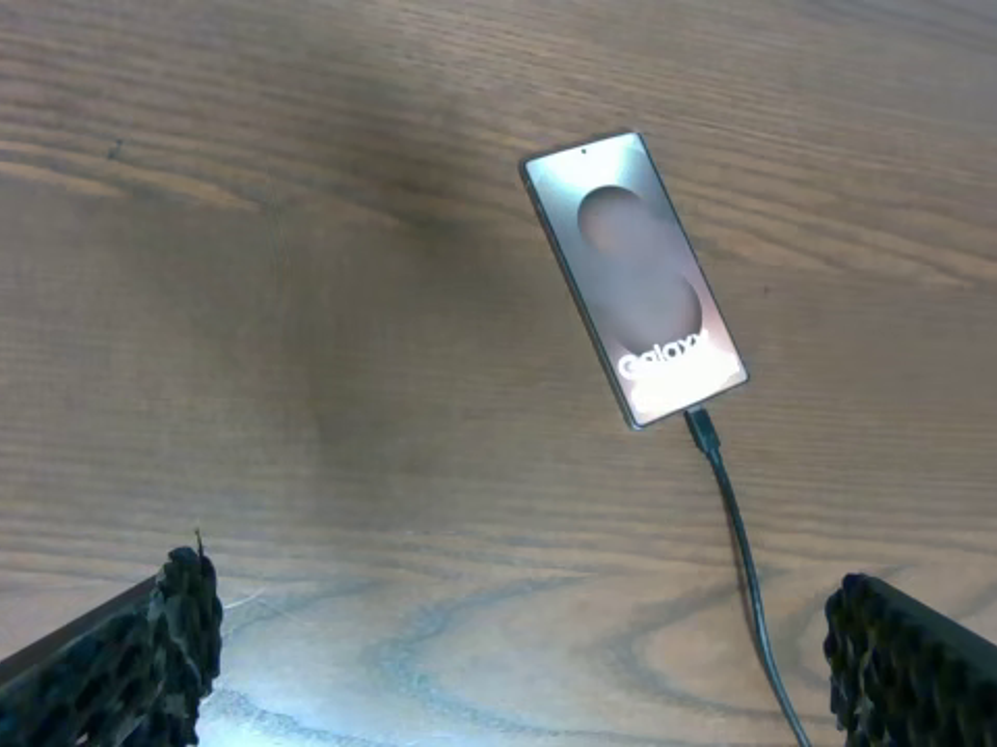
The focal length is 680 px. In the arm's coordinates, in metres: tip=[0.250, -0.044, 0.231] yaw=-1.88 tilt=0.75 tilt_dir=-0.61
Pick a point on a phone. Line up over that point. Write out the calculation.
Phone: pixel (667, 353)
Spot straight below the gripper: (399, 568)
Error right in the image ≈ 0.138 m
Error up in the image ≈ 0.114 m
Image right, in the arm's axes = (cos(yaw), sin(yaw)) = (cos(-1.88), sin(-1.88)) = (-0.304, -0.953)
Image up, in the arm's axes = (-sin(yaw), cos(yaw)) = (0.953, -0.304)
Move = error right × image right + error up × image up = 0.138 × (-0.304, -0.953) + 0.114 × (0.953, -0.304) = (0.067, -0.166) m
Target = tip + move = (0.250, -0.044) + (0.067, -0.166) = (0.317, -0.210) m
Length of the move = √(0.067² + (-0.166)²) = 0.179 m
Lined up to begin with (within 0.02 m)? 0.179 ≥ 0.02, so no
